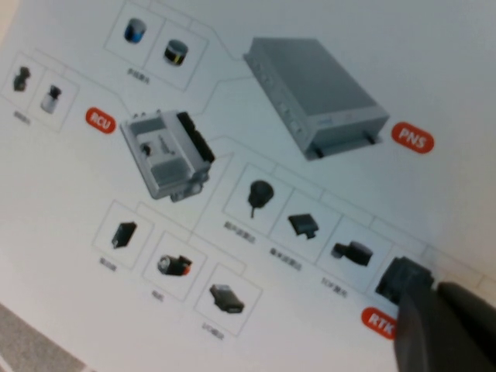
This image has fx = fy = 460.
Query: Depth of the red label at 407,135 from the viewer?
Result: Roughly 12.6 cm from the viewpoint.
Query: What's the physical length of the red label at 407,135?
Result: 1.1 cm, roughly.
